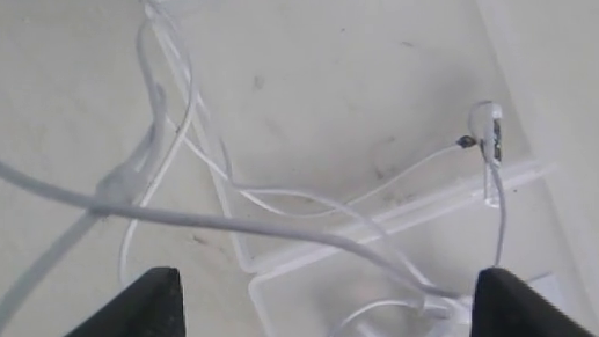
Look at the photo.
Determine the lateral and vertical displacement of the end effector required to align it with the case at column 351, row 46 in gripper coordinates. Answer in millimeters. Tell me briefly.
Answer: Move the gripper 9mm to the right and 36mm up.
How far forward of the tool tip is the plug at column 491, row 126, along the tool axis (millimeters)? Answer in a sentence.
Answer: Along the tool axis, the plug at column 491, row 126 sits beyond the tool tip by 97mm.
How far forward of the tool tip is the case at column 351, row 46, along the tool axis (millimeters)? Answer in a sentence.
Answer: Along the tool axis, the case at column 351, row 46 sits beyond the tool tip by 108mm.
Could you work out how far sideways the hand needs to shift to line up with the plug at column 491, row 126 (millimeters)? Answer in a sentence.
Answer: For the fingers to line up with the plug at column 491, row 126, the hand should shift 60mm to the right.
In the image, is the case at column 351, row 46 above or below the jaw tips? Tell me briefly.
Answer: The case at column 351, row 46 appears above the jaw tips in the image.
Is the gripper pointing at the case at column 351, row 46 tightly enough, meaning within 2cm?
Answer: No.
